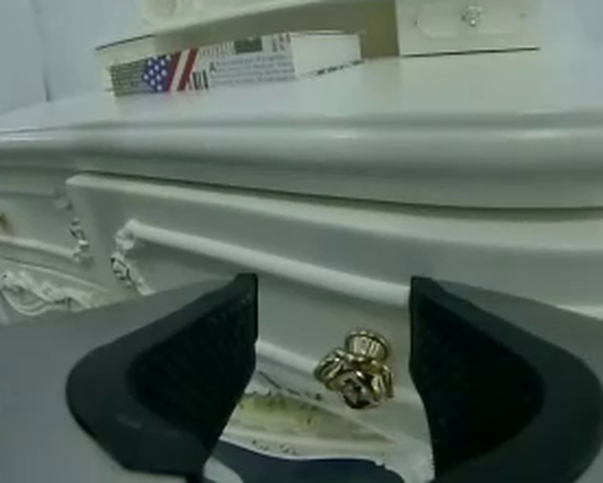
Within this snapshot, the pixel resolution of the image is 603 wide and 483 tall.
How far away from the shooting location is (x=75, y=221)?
0.846ft

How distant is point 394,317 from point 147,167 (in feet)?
0.403

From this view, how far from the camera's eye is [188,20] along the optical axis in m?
0.397

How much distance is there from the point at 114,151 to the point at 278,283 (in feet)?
0.357

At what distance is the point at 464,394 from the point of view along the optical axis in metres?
0.082

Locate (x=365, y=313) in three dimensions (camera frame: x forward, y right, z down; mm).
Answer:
(117, 22, 25)

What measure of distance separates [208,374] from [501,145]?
0.319ft

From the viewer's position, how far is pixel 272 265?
122mm

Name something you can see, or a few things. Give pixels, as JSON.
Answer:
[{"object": "gold drawer knob", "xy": [357, 370]}]

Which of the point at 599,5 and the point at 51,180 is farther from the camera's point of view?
the point at 599,5

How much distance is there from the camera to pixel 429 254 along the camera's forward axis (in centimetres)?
10.2

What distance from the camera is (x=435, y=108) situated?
0.087 m

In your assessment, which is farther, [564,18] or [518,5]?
[564,18]

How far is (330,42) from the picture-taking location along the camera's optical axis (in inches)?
9.82

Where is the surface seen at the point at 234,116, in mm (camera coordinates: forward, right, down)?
(122, -27, -47)

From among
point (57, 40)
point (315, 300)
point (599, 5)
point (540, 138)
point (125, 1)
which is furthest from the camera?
point (57, 40)

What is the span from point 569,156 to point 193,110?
0.155m

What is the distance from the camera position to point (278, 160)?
0.110 meters
